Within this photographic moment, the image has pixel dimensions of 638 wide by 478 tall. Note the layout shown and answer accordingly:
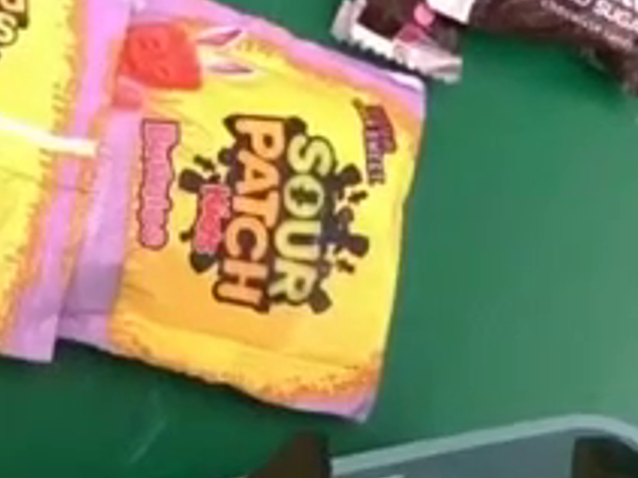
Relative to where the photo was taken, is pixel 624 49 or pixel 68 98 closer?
pixel 68 98

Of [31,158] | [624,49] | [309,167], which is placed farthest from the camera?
[624,49]

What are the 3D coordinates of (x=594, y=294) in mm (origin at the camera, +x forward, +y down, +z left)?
(242, 14, -68)

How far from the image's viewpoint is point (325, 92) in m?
0.212

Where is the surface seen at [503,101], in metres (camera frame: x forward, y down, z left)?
(0.238, -0.033, -0.044)

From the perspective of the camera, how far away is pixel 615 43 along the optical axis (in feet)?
0.772

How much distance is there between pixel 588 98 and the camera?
249mm

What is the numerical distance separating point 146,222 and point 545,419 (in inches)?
4.24

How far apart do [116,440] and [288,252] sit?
51 millimetres

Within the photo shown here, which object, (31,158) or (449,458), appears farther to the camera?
(449,458)

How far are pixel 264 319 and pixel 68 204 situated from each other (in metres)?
0.045

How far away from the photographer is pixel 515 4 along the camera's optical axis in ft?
0.735

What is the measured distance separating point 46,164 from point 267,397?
0.062m

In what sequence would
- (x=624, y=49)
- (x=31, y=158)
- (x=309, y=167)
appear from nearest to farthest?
(x=31, y=158)
(x=309, y=167)
(x=624, y=49)

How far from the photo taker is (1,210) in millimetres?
178

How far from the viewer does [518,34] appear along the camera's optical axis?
0.233m

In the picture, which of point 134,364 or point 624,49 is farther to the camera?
point 624,49

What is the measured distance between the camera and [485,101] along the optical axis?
23.6 cm

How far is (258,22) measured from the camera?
21.1 centimetres

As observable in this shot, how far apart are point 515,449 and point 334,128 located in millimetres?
86

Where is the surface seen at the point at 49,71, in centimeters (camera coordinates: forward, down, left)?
(18.6, -3.1, 5.0)

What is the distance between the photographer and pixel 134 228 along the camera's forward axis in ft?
0.616

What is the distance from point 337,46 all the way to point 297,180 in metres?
0.036
